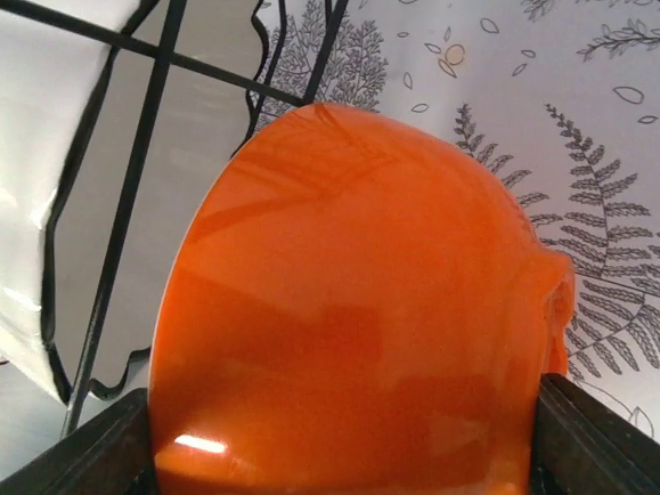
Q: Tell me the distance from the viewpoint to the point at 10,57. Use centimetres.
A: Estimated at 9.0 centimetres.
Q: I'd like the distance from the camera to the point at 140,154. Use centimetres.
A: Approximately 10.2 centimetres.
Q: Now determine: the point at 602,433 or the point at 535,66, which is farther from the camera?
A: The point at 535,66 is farther.
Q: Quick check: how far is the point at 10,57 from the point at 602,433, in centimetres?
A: 11.6 centimetres or so.
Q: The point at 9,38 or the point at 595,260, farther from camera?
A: The point at 595,260 lies farther out.
